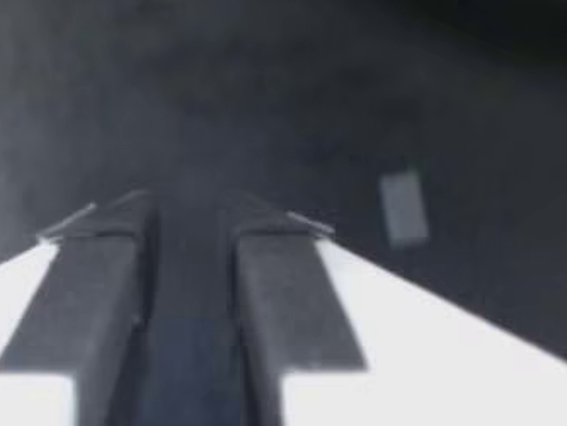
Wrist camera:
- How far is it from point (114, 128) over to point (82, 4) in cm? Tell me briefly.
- A string stretched from point (114, 128) to point (82, 4) would measure 4.0 cm.
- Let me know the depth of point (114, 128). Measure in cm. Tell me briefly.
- The distance from the camera to point (114, 128) is 30.3 cm.
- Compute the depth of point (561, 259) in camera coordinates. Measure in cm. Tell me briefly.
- Point (561, 259) has a depth from the camera of 29.0 cm.
